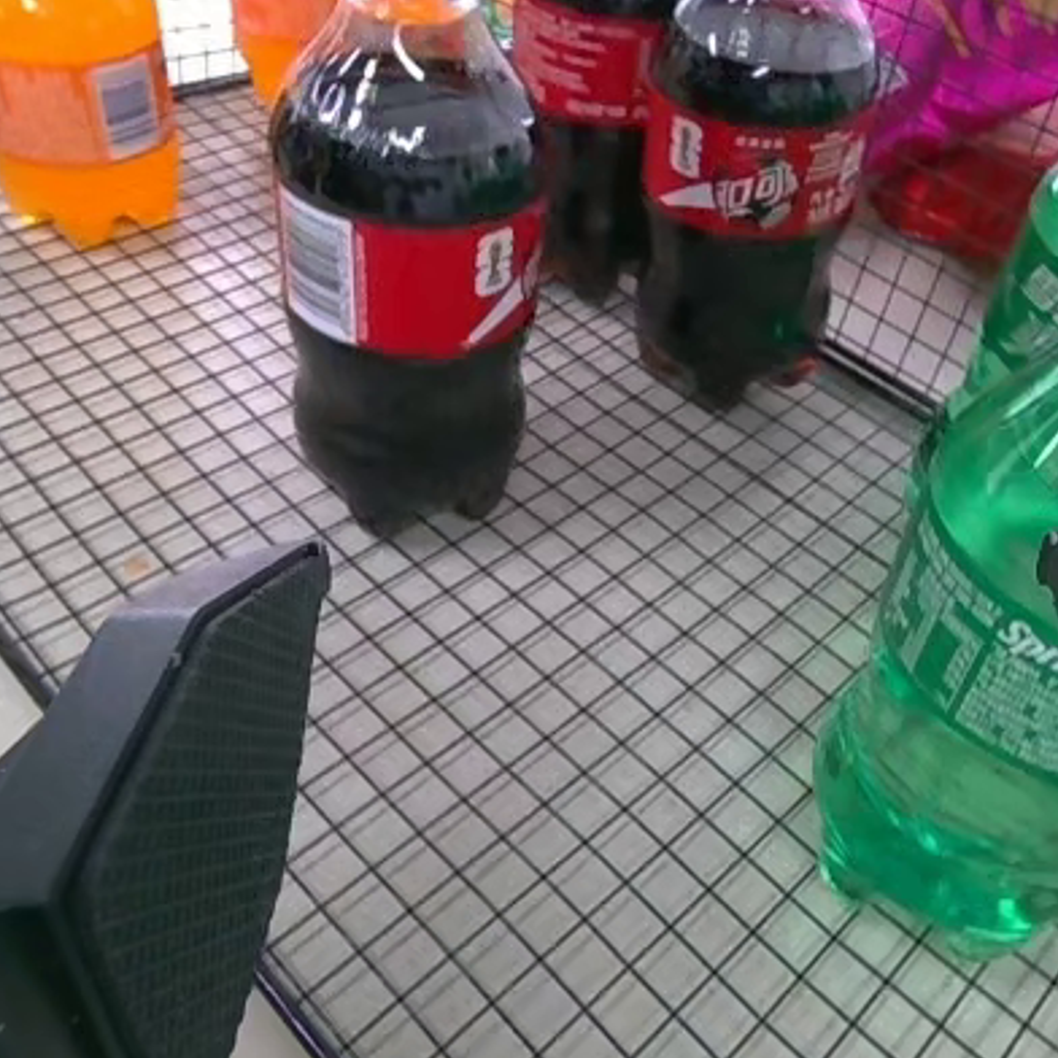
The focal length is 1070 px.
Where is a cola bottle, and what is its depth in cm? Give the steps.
Pixel: (411, 192)
Edges: (279, 208), (540, 185)
Size in pixels = sqrt((540 - 279)**2 + (208 - 185)**2) = 262 px
Real size ~ 5.8 cm
Depth = focal length * real size / size in pixels = 1070 * 5.8 / 262 = 23.7 cm
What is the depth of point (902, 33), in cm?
40.3
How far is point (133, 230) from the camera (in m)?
0.392
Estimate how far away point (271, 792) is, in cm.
8.3
